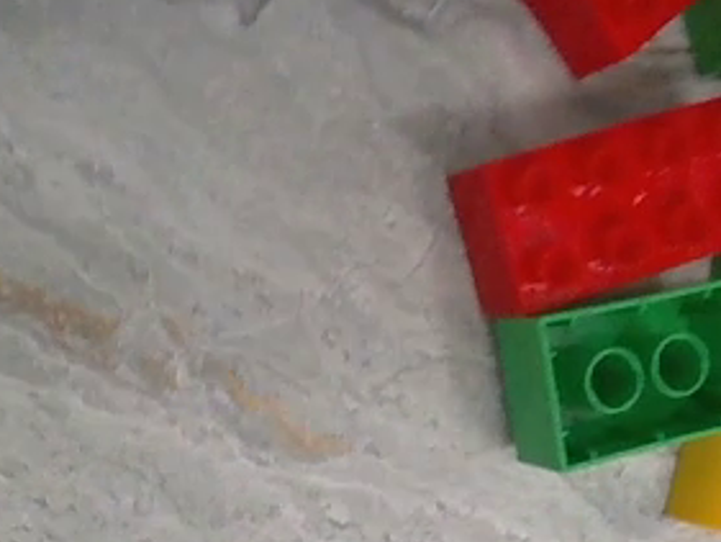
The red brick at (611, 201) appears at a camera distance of 211mm.
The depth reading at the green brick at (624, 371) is 210mm.
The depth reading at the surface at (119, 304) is 196mm.
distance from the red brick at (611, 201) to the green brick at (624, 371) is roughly 35mm
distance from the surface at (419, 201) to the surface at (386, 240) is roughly 11mm
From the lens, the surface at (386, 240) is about 215mm away.
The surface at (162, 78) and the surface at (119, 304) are 45mm apart.
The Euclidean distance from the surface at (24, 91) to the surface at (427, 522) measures 120mm.
